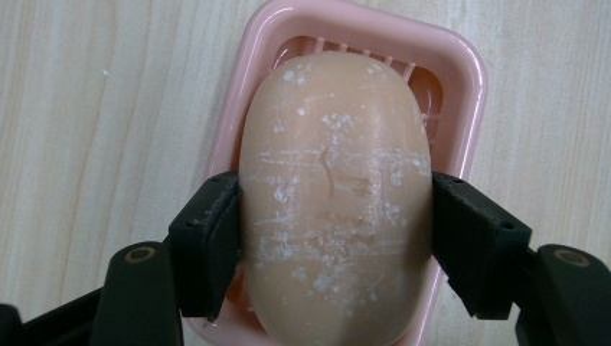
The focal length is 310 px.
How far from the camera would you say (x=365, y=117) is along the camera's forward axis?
7.8cm

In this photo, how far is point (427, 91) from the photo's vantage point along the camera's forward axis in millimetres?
122

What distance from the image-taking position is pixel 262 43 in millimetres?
105

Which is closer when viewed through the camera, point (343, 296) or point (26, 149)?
point (343, 296)

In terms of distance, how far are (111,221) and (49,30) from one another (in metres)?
0.084

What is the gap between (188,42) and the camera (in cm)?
13.3

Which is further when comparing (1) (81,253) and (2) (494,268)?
(1) (81,253)

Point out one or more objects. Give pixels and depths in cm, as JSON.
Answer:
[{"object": "pink slatted soap dish", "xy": [461, 80], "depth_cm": 10.7}]

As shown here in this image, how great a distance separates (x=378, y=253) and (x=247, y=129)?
0.051 metres

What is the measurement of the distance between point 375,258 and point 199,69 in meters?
0.106

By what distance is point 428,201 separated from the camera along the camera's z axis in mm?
84

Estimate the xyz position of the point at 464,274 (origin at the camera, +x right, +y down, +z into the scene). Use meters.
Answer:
(0.039, 0.025, 0.076)

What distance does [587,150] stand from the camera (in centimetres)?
13.9

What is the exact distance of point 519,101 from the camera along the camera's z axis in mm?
138

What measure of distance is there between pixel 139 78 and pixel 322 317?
0.120m

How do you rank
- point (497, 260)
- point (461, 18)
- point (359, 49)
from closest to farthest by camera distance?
point (497, 260)
point (359, 49)
point (461, 18)

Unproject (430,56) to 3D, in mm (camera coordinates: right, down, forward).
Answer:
(43, -41, 109)

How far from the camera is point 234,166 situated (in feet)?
0.338
